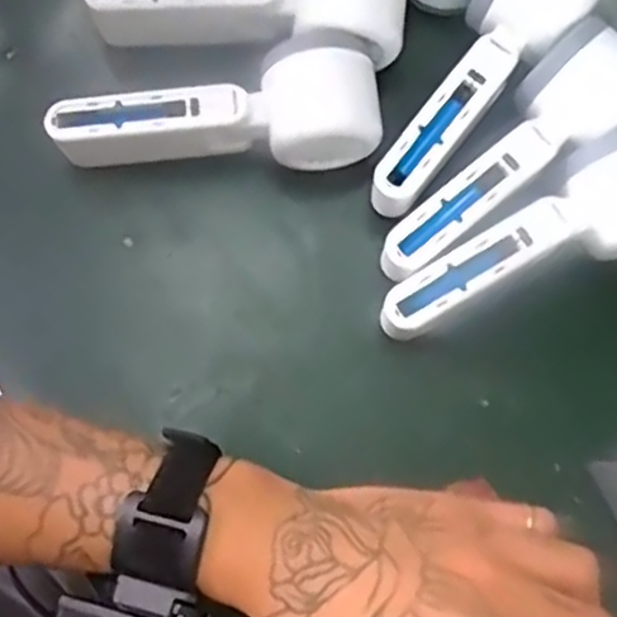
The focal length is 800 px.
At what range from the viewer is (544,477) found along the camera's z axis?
41.4cm

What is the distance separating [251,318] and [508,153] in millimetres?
154

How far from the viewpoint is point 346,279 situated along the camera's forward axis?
423 millimetres

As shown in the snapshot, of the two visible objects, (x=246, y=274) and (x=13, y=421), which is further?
(x=246, y=274)

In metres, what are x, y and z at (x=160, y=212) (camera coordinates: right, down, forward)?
(-0.080, -0.052, 0.424)

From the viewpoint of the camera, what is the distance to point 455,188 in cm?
39.8

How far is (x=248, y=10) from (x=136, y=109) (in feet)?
0.259

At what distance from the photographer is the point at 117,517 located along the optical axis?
31.9 cm

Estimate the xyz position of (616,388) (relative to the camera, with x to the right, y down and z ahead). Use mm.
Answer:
(158, 41, 424)

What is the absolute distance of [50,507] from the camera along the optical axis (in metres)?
0.321

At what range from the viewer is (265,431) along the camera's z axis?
0.411 m

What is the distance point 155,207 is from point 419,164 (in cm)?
14.1

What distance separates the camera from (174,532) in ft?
1.033

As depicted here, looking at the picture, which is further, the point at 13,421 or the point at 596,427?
the point at 596,427

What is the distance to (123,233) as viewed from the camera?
0.424 m

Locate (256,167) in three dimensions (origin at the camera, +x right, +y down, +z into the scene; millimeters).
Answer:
(-29, -76, 428)

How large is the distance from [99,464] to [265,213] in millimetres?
163

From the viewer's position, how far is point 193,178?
0.425m

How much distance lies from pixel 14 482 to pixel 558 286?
281mm

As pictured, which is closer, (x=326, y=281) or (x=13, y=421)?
(x=13, y=421)

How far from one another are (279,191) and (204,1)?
0.345 ft
